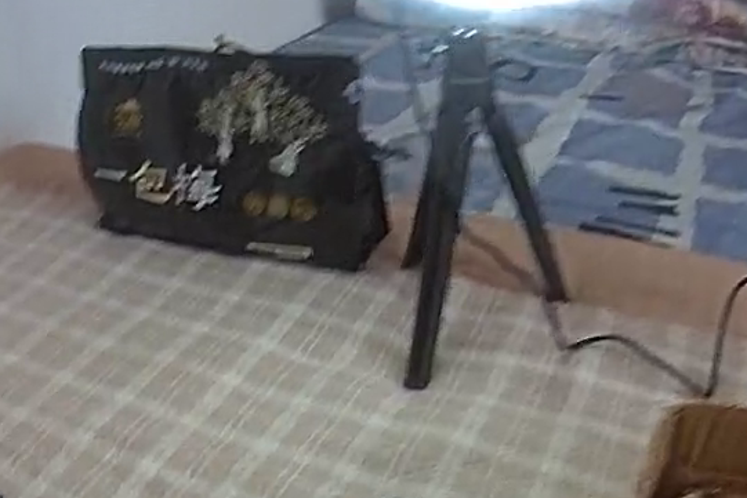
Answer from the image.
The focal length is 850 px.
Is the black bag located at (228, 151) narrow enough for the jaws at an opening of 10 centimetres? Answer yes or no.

No

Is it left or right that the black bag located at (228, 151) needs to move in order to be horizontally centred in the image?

Right

